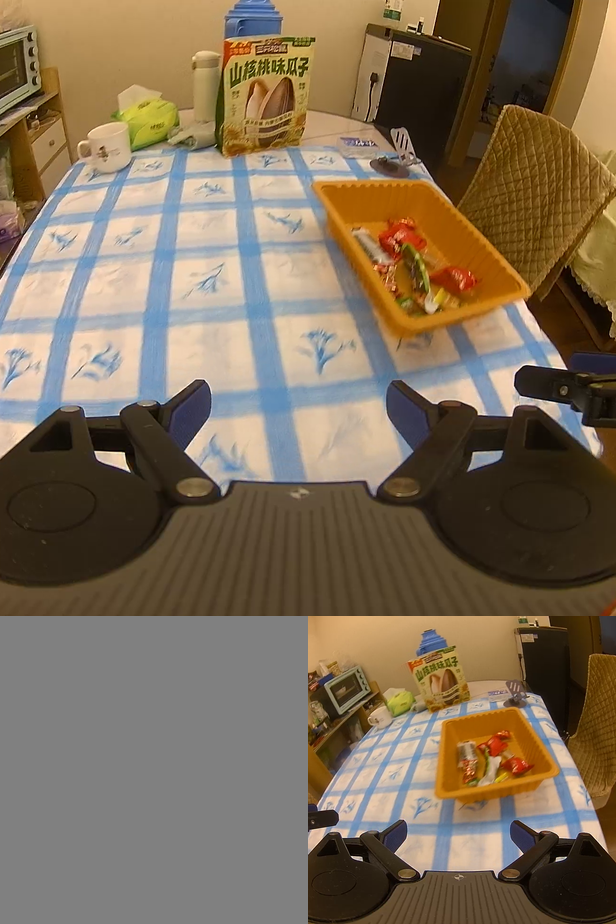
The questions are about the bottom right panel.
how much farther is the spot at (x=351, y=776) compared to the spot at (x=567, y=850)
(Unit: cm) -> 46.5 centimetres.
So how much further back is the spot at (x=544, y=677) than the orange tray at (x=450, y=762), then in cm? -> 48.7 centimetres.
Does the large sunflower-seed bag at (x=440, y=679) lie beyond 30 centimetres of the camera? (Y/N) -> Y.
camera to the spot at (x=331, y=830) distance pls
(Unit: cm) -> 37.9 centimetres.
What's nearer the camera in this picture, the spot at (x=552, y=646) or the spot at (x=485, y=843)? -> The spot at (x=485, y=843).
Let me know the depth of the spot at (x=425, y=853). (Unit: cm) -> 29.0 centimetres.
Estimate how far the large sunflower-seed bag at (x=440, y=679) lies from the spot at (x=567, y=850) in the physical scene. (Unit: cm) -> 70.6 centimetres.
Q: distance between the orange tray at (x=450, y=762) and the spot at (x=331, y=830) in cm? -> 38.9 centimetres.
